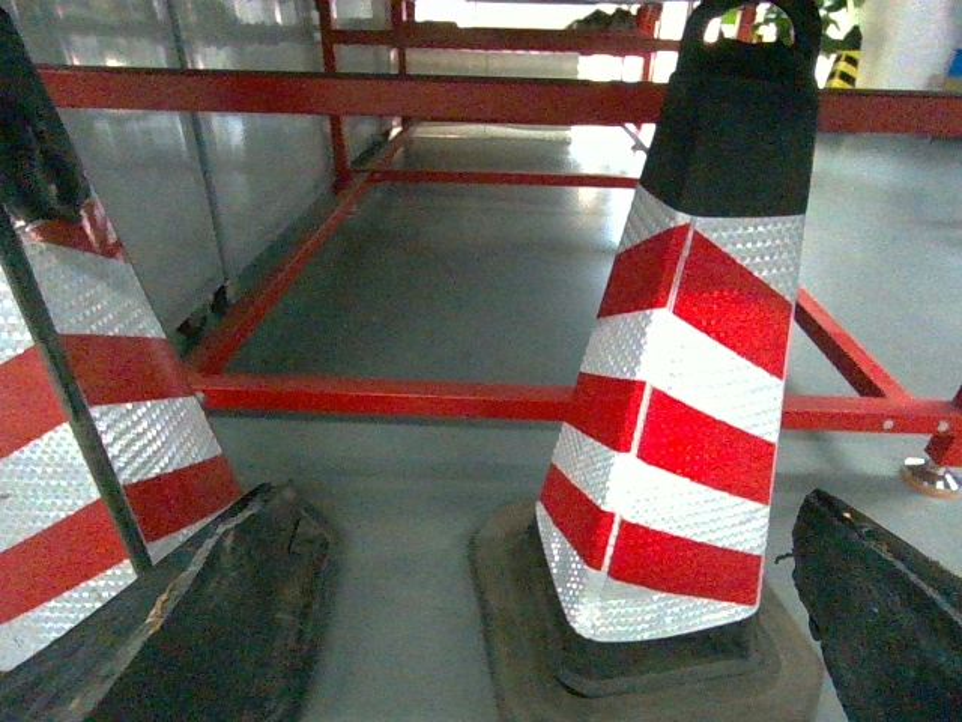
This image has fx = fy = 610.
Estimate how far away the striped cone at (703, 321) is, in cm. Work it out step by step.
Physical size ≈ 15.8 cm
Endpoints: (600, 309), (788, 332)
Size in the image = √((788 − 600)² + (332 − 309)²) = 189 px
Depth = focal length × physical size ÷ size in the image = 610 × 15.8 ÷ 189 = 51.0 cm
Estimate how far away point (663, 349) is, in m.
0.477
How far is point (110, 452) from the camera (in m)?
0.474
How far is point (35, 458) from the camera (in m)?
0.449
